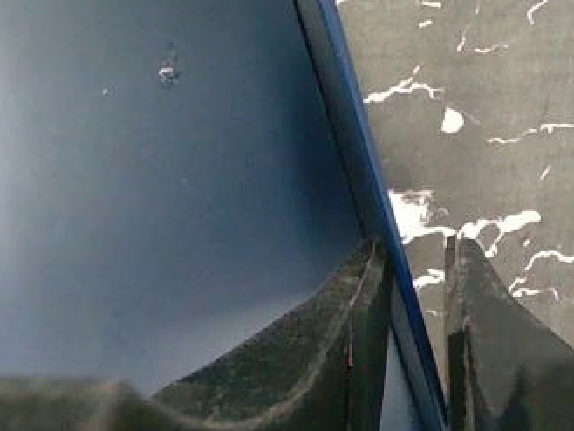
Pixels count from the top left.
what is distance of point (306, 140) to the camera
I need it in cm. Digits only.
17.3
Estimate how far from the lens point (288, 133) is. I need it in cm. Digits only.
17.2
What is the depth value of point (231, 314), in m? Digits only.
0.181
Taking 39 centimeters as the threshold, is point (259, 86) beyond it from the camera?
no
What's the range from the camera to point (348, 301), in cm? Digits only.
10.7
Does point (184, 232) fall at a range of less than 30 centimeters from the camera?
yes
